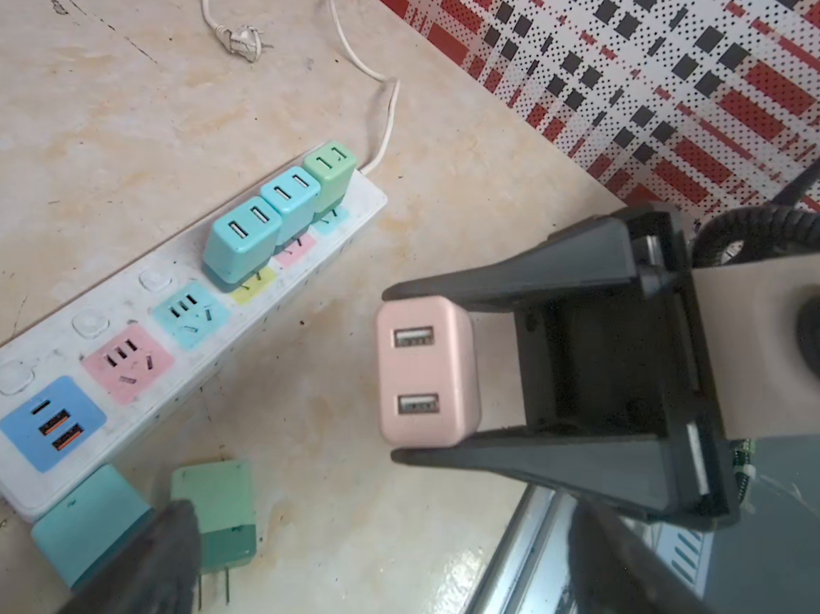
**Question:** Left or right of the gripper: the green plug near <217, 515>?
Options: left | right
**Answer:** left

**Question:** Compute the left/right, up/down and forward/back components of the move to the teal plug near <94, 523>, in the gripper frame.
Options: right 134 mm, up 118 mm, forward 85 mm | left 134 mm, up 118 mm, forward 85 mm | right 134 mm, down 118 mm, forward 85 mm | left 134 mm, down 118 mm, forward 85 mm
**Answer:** left 134 mm, down 118 mm, forward 85 mm

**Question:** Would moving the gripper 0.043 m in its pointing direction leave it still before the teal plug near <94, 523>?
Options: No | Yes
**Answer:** Yes

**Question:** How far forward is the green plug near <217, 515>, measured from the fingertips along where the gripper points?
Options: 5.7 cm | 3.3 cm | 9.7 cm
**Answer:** 9.7 cm

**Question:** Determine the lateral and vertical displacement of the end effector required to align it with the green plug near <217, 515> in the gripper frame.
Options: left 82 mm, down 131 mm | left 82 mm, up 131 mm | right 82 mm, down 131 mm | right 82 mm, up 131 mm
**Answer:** left 82 mm, down 131 mm

